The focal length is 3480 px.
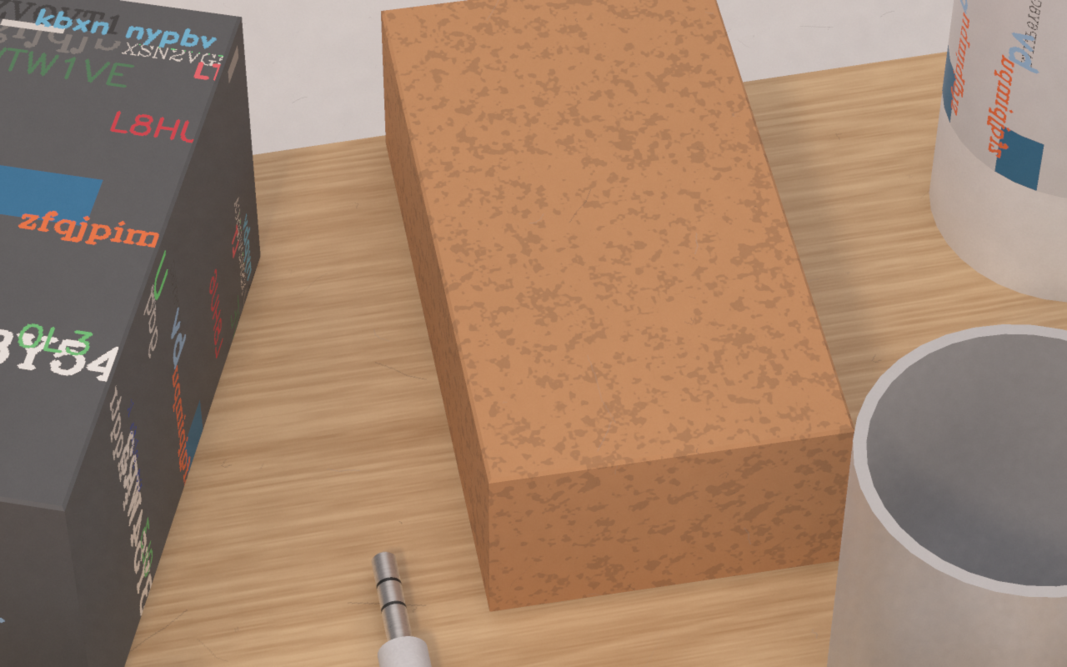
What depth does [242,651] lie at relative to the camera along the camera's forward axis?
2.838 ft

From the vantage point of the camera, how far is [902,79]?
39.41 inches

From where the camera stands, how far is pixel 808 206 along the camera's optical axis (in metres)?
0.967

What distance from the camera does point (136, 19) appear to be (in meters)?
0.884

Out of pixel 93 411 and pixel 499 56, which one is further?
pixel 499 56

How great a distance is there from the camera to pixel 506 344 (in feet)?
2.831

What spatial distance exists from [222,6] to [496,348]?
1.245 m

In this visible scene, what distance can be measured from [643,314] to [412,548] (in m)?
0.085

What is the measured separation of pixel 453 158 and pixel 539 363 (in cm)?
7.4

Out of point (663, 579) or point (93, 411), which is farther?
point (663, 579)

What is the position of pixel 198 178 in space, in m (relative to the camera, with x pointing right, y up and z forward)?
(-0.083, 0.039, 0.864)

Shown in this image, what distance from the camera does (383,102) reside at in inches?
79.75

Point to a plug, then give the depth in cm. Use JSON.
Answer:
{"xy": [396, 618], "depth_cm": 86.0}

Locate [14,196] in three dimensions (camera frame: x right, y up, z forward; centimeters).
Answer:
(-12.6, 3.3, 84.2)

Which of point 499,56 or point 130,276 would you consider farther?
point 499,56

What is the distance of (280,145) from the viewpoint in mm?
2002

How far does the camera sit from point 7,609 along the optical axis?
0.812 metres

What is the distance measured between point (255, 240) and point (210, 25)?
8.1 centimetres
